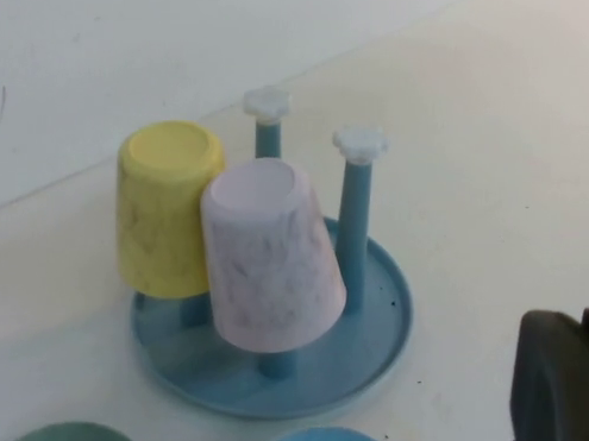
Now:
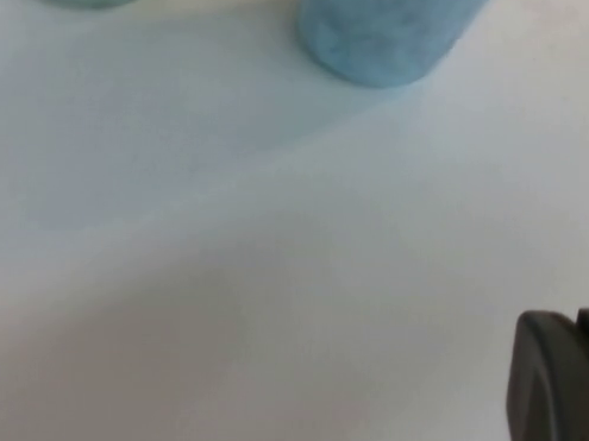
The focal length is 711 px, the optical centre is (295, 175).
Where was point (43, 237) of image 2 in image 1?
out of view
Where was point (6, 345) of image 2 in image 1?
out of view
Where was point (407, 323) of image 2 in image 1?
out of view
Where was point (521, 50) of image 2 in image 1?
out of view
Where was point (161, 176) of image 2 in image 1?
out of view
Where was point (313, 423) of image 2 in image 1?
out of view
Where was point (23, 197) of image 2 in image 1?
out of view
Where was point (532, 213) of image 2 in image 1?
out of view
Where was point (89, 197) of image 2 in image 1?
out of view
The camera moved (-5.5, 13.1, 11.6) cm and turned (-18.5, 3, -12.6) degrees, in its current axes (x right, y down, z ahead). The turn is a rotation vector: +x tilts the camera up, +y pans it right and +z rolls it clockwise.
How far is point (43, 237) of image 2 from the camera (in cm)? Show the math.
In image 1: out of view, so can't triangulate
Depth by eye ≈ 21.4 cm
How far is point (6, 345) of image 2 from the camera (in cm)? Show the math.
In image 1: out of view, so can't triangulate
Depth by eye ≈ 19.7 cm
